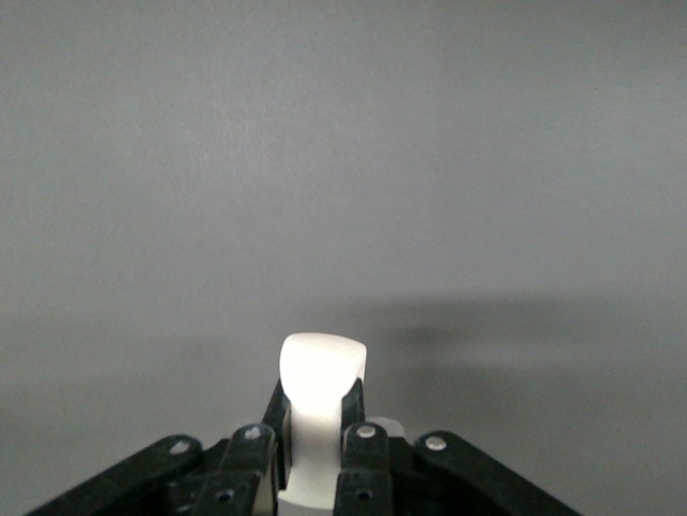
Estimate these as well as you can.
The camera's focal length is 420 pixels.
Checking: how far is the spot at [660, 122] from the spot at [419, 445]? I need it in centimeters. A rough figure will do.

about 30 cm

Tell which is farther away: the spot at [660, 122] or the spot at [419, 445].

the spot at [660, 122]

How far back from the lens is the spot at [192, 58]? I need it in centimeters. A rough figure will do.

about 28 cm

